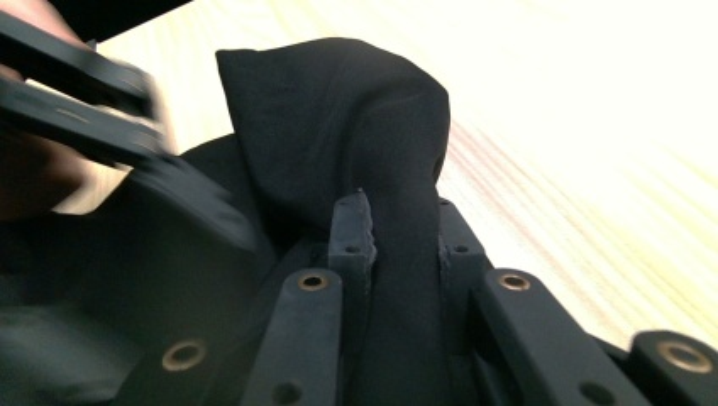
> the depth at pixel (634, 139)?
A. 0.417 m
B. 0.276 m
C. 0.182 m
C
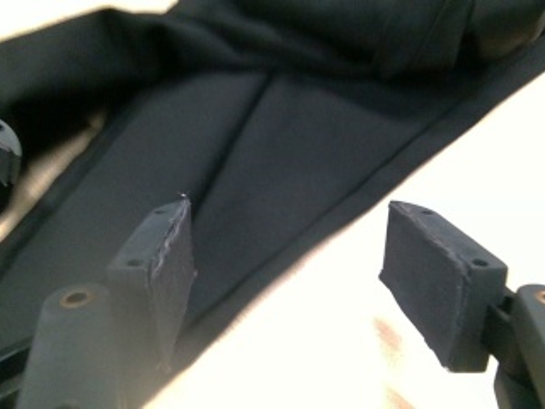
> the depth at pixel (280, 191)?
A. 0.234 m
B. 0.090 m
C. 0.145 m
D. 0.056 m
C
